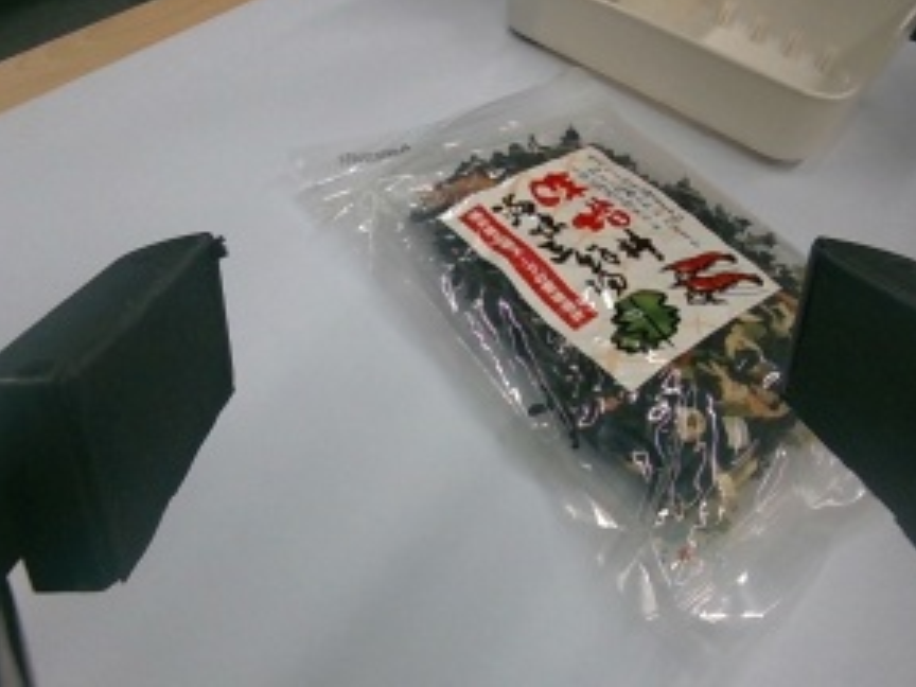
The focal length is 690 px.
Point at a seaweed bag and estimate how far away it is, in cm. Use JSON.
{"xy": [612, 284], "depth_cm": 29.0}
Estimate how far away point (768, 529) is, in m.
0.244
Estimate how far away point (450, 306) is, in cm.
28.9
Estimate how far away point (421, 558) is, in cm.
23.5
